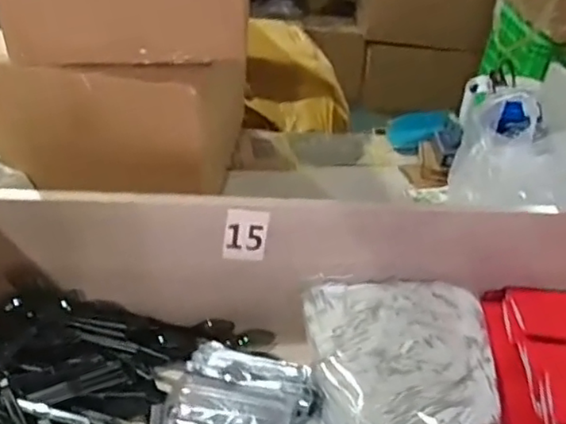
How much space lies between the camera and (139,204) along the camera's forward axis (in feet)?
2.352

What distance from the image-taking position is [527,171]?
93.8 cm

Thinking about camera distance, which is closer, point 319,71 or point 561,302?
point 561,302

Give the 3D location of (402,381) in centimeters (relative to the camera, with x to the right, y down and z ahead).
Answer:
(13.3, 18.8, 65.9)

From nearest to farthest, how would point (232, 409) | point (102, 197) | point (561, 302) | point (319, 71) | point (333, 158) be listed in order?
1. point (232, 409)
2. point (102, 197)
3. point (561, 302)
4. point (333, 158)
5. point (319, 71)

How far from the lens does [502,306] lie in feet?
2.591

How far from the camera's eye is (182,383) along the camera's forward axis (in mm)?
638

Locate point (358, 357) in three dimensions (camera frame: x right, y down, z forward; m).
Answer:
(0.086, 0.168, 0.686)

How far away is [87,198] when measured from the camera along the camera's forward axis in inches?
27.92

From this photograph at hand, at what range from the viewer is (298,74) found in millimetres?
1850

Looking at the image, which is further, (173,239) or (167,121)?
(167,121)

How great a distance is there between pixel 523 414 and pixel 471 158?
39.4cm

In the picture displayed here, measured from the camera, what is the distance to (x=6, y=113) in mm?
860

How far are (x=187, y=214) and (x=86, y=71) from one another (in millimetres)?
263

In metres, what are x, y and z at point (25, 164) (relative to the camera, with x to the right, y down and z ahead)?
(-0.363, -0.062, 0.900)

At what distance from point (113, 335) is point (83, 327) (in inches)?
1.35

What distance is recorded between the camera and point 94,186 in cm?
92.2

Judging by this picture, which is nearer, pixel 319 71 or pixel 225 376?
pixel 225 376

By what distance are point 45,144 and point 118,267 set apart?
0.834ft

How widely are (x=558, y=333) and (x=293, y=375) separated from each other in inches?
16.42

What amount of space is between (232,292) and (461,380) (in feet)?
0.960

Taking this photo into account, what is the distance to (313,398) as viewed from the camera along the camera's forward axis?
629 millimetres

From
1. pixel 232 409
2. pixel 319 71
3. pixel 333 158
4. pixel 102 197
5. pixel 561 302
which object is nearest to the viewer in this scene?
pixel 232 409
